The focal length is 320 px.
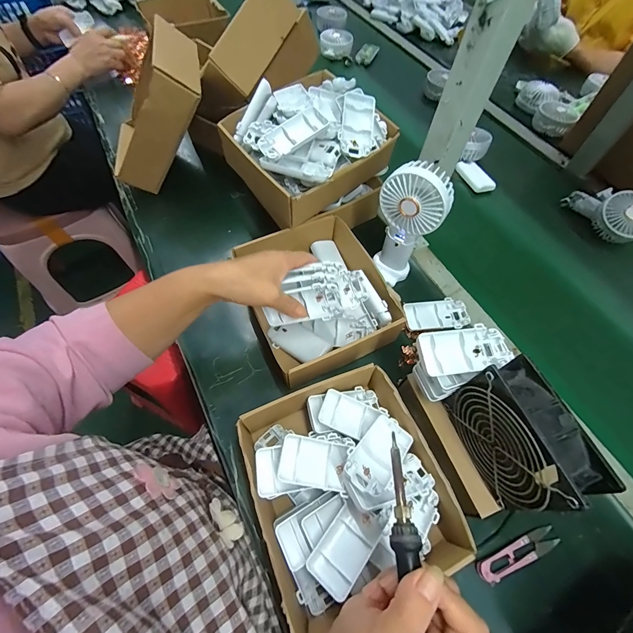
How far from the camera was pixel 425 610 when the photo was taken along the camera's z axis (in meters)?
0.20

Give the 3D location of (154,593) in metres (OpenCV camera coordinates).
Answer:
(-0.108, 0.185, 0.214)

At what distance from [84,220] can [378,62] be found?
1049mm

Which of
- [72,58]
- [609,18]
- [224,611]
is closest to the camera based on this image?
[224,611]

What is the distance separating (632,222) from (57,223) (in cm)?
135.7

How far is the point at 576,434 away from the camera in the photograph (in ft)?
0.85

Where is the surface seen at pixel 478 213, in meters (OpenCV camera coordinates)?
(0.337, -0.215, 0.668)

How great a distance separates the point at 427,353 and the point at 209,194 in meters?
0.52

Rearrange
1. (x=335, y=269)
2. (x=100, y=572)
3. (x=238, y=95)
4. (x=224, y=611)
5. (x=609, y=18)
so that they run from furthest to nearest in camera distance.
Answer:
(x=609, y=18) > (x=238, y=95) > (x=335, y=269) > (x=224, y=611) > (x=100, y=572)

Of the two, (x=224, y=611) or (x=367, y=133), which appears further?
(x=367, y=133)

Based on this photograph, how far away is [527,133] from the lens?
29.64 inches

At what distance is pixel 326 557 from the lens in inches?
12.01

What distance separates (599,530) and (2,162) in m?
1.29

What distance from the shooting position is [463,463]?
0.37m

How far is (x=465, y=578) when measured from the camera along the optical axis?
37.0 centimetres

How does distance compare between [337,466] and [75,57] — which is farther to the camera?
[75,57]

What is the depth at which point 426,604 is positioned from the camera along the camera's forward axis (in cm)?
20.4

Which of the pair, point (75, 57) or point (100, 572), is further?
point (75, 57)

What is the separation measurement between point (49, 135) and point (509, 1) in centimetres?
95.9

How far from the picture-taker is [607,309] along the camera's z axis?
1.974 feet

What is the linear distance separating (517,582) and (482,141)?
72.8 cm

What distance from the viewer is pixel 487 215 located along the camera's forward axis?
26.18 inches

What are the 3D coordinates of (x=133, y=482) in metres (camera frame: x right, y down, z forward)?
(-0.141, 0.128, 0.247)
